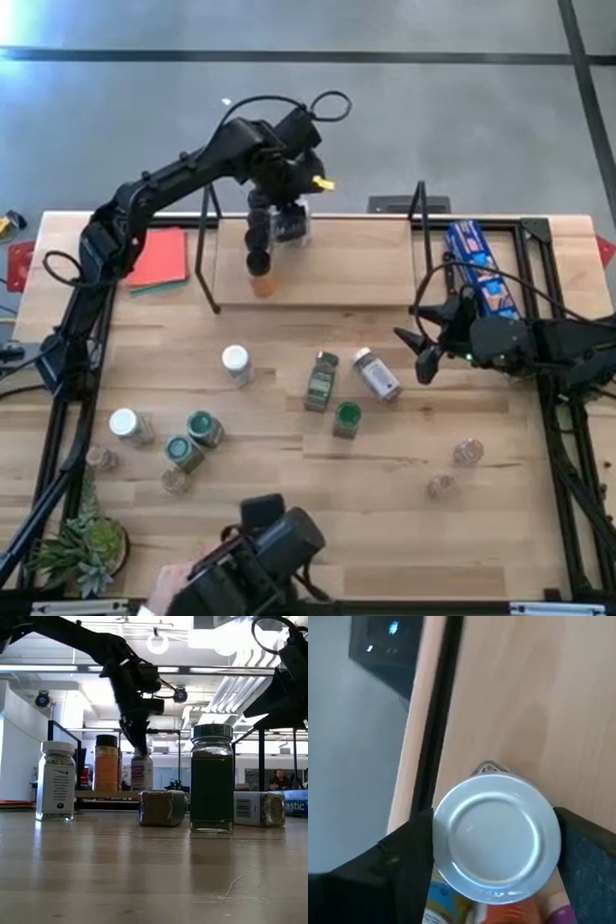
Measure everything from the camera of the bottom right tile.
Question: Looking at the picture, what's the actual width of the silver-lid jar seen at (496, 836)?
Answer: 0.043m

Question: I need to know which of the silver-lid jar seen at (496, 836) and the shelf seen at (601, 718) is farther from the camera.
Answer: the shelf

